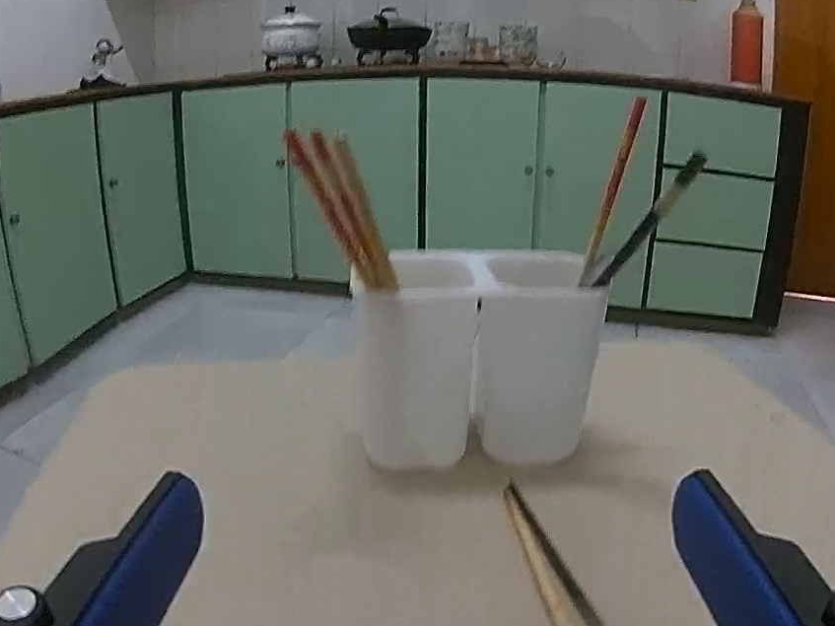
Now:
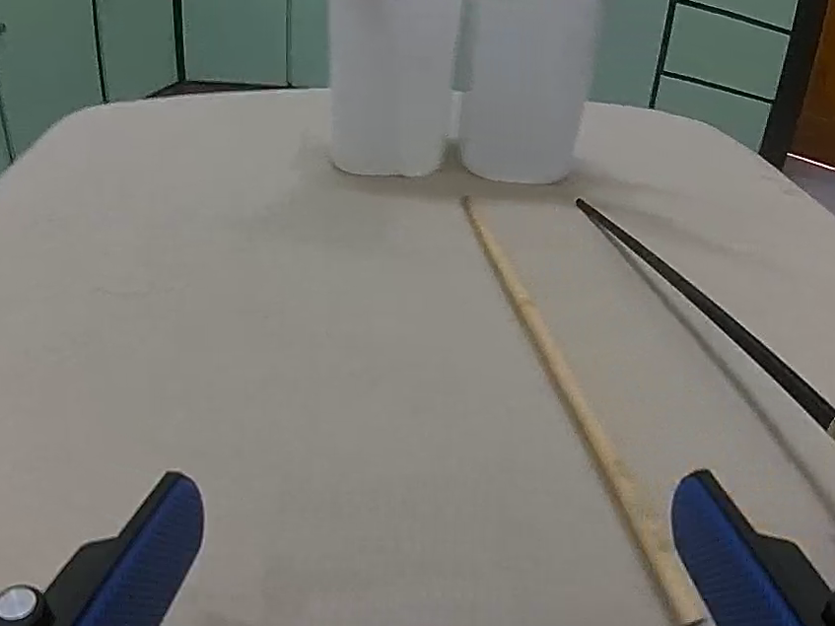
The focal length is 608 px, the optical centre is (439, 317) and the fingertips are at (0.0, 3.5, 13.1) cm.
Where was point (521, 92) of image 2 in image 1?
[532, 388]
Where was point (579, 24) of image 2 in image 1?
[583, 324]
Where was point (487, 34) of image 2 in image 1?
[500, 336]
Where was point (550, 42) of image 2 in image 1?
[558, 342]
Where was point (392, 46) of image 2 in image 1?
[414, 363]
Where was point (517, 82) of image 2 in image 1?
[528, 380]
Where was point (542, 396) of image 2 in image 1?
out of view
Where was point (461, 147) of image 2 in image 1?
[480, 430]
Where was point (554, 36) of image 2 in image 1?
[561, 337]
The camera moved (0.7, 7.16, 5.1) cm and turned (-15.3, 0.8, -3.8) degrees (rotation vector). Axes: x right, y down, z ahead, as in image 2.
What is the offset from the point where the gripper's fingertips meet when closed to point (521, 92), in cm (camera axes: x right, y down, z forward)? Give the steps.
Same point in image 1: (532, 388)
Lens distortion: too large to triangulate
Estimated depth ≈ 30.8 cm
Right of the camera ≈ 4.4 cm
Down from the camera ≈ -12.1 cm
Offset = (right, down, depth) − fingertips = (4.4, -12.1, 30.8) − (0.0, 3.5, 13.1) = (4.4, -15.6, 17.7) cm
Would closing now pinch that exact spot? no
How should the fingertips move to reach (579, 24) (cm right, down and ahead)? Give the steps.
Same point in image 1: (583, 324)
Lens distortion: too large to triangulate
Estimated depth ≈ 28.1 cm
Right of the camera ≈ 7.2 cm
Down from the camera ≈ -15.1 cm
Offset = (right, down, depth) − fingertips = (7.2, -15.1, 28.1) − (0.0, 3.5, 13.1) = (7.2, -18.6, 15.0) cm
Would closing now pinch that exact spot? no
